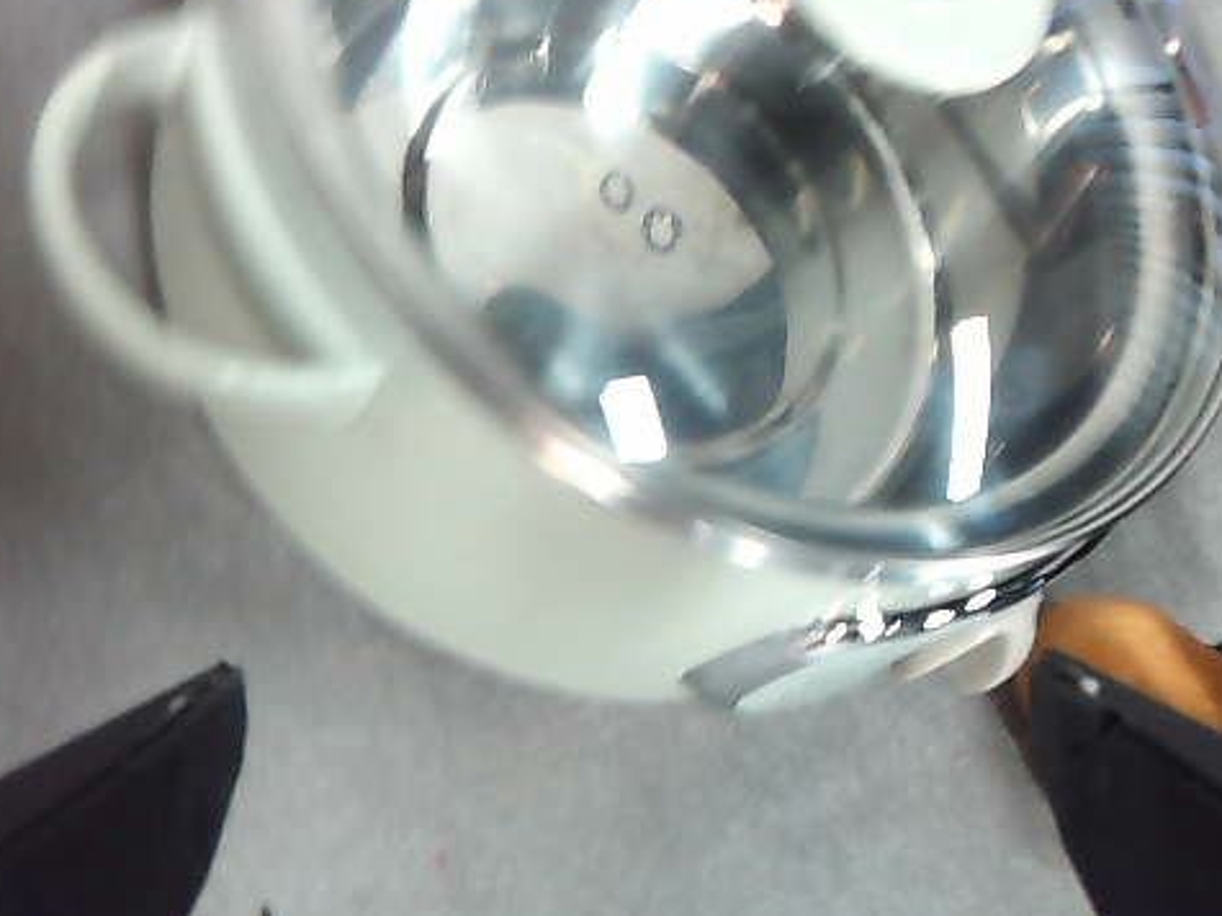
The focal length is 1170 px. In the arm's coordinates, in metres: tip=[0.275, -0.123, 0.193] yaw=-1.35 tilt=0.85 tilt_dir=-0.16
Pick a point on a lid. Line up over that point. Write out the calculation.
Lid: at (778, 173)
Where the gripper would land: (356, 852)
Gap right in the image ~ 0.109 m
Gap up in the image ~ 0.207 m
Image right, in the arm's axes = (cos(yaw), sin(yaw)) = (cos(-1.35), sin(-1.35)) = (0.219, -0.976)
Image up, in the arm's axes = (-sin(yaw), cos(yaw)) = (0.976, 0.219)
Move = gap right * image right + gap up * image up = 0.109 * (0.219, -0.976) + 0.207 * (0.976, 0.219) = (0.226, -0.061) m
Target = tip + move = (0.275, -0.123) + (0.226, -0.061) = (0.501, -0.184) m
Length of the move = sqrt(0.226**2 + (-0.061)**2) = 0.234 m
Lined up to begin with (within 0.02 m)? 0.234 >= 0.02, so no
